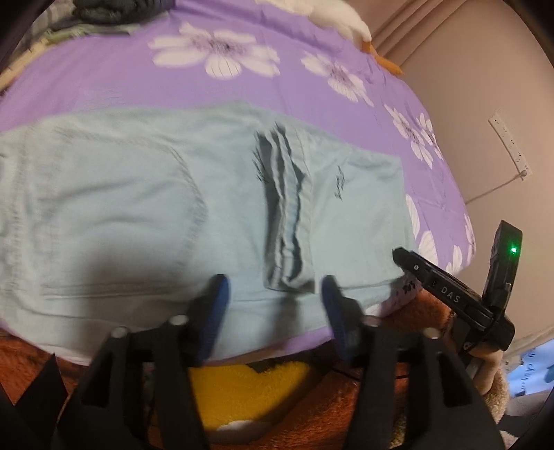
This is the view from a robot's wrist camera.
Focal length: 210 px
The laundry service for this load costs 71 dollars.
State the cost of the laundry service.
71 dollars

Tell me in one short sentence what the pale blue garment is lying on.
The pale blue garment is lying on a purple sheet with a flower pattern.

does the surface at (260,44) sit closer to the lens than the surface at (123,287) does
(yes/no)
No

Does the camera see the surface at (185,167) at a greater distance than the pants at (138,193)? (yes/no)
Yes

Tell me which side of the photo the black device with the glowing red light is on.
Right side, but its light is green.

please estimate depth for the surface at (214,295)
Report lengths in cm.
9.1cm

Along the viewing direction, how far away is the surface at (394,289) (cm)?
20.8cm

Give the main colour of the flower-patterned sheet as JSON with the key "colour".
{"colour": "purple"}

